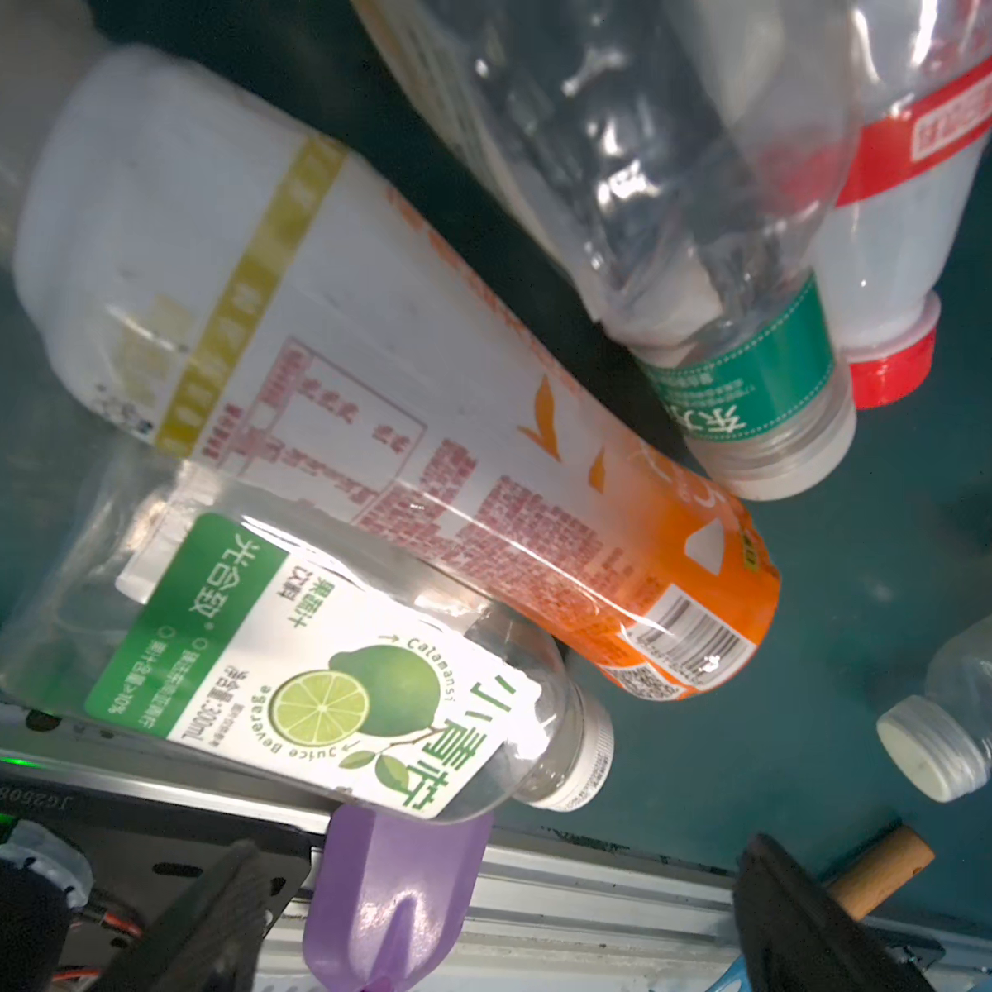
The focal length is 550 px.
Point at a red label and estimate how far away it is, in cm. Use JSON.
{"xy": [907, 142], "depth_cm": 10.0}
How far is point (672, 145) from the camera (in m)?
0.079
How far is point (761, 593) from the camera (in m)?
0.132
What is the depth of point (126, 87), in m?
0.068
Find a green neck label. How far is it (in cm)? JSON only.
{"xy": [731, 398], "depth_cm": 11.9}
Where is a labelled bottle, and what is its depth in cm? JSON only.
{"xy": [251, 304], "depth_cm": 7.6}
